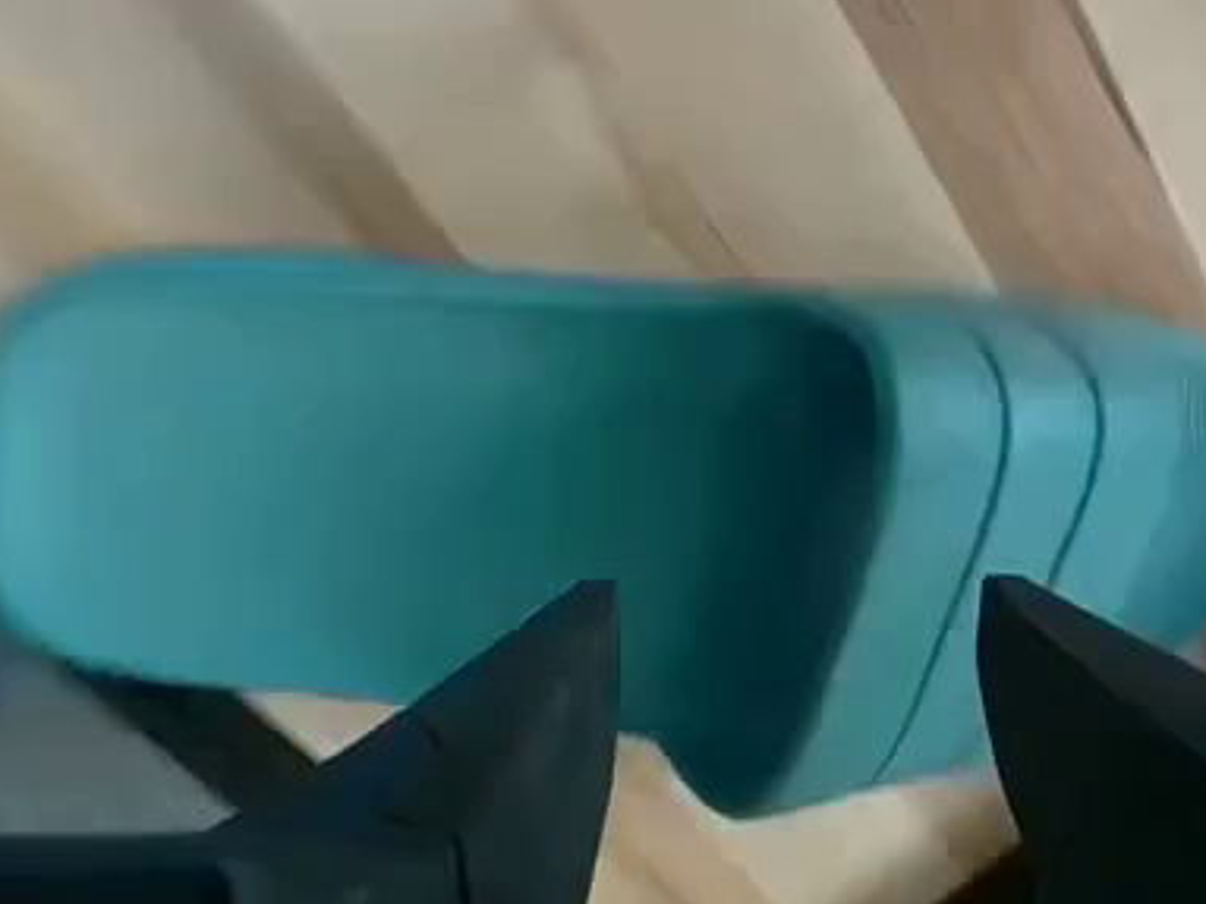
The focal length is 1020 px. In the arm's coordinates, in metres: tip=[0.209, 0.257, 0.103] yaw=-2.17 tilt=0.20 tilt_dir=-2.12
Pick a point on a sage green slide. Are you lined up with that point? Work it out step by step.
Sage green slide: pixel (631, 505)
Where the gripper would land: (660, 373)
Error right in the image ~ -0.007 m
Error up in the image ~ -0.028 m
Image right, in the arm's axes = (cos(yaw), sin(yaw)) = (cos(-2.17), sin(-2.17)) = (-0.564, -0.826)
Image up, in the arm's axes = (-sin(yaw), cos(yaw)) = (0.826, -0.564)
Move = error right * image right + error up * image up = -0.007 * (-0.564, -0.826) + (-0.028) * (0.826, -0.564) = (-0.019, 0.022) m
New position = tip + move = (0.209, 0.257) + (-0.019, 0.022) = (0.190, 0.279) m
Length of the move = sqrt((-0.019)**2 + 0.022**2) = 0.029 m
Lined up (within 0.02 m)? 0.029 >= 0.02, so no
